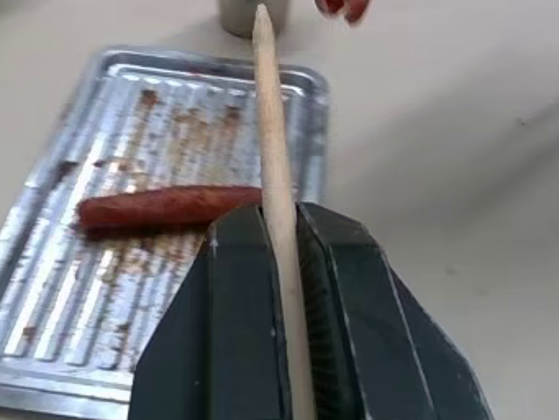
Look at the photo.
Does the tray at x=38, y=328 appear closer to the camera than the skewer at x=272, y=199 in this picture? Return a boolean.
false
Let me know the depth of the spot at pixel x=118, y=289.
Close to 26.5 cm.
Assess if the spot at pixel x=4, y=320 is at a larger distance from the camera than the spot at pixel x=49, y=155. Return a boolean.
false
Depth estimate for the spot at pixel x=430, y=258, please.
Depth: 29.9 cm.
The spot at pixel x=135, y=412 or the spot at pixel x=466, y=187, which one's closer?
the spot at pixel x=135, y=412
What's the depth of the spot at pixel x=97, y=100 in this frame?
35.4 cm.
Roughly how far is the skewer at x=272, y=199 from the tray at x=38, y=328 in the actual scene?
About 18.2 cm.
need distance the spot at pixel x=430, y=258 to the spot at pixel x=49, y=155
Around 19.3 cm, point to point.
